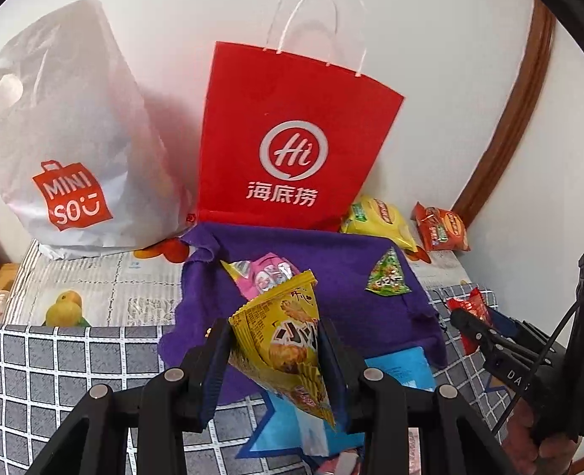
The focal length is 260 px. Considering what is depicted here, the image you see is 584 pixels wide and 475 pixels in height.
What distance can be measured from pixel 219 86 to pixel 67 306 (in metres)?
0.310

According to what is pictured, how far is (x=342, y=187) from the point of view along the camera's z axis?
36.1 centimetres

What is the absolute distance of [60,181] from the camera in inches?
7.56

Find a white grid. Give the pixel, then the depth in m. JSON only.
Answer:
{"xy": [65, 371], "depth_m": 0.163}

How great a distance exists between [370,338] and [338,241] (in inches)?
6.42

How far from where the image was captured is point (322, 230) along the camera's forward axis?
1.343 ft

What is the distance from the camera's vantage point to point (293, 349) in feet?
0.301

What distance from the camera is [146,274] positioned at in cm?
29.3

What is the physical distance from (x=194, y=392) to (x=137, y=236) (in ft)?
0.963

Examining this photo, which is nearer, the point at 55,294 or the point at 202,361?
the point at 202,361

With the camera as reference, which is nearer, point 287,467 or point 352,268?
point 287,467

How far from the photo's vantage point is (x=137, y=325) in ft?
0.799

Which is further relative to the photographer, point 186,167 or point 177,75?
point 186,167

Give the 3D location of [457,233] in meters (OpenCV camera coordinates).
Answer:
(0.429, -0.019, 0.571)

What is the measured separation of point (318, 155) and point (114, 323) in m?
0.321

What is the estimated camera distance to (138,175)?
0.239 m

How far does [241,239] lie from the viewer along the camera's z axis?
0.364 metres

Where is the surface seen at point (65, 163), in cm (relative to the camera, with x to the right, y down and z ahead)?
(-22.4, -8.2, 17.8)
